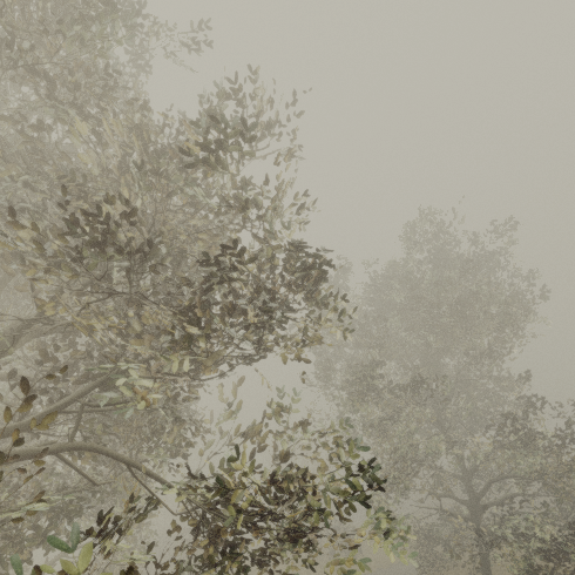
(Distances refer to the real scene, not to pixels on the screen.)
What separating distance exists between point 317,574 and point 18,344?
23791 millimetres

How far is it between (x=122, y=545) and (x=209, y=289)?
3960mm

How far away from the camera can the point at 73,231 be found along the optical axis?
4282 mm

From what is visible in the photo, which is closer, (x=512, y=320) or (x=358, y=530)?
(x=358, y=530)

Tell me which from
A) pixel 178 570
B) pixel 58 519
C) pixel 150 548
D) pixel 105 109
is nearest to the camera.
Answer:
pixel 178 570

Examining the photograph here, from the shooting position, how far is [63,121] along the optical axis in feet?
20.3

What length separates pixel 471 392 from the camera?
16.9m

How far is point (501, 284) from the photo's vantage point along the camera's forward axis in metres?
13.8

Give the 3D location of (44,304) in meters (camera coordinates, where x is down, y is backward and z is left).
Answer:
(0.20, -3.99, 2.56)

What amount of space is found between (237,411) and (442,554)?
1611cm

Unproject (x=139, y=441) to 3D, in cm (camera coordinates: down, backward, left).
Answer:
(324, -759, 308)

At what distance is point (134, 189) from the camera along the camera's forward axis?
4971mm

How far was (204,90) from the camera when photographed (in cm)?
651

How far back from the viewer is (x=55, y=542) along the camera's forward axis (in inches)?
100.0

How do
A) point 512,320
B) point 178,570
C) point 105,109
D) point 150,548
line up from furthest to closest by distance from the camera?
point 512,320
point 105,109
point 150,548
point 178,570

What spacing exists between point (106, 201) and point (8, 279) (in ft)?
15.6

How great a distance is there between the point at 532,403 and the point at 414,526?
977 cm

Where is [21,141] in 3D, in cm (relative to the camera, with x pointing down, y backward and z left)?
(-238, -659, 442)

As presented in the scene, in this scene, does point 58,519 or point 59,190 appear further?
point 58,519

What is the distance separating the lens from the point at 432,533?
55.5 ft

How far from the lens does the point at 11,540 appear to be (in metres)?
6.70

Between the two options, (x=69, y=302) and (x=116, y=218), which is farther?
(x=116, y=218)

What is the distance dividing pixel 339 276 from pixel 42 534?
1435 centimetres
